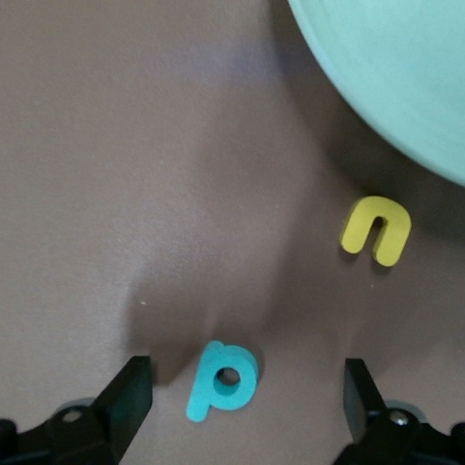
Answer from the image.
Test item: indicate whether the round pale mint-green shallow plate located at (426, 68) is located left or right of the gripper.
Right.

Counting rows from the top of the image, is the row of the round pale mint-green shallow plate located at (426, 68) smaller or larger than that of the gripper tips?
Smaller.

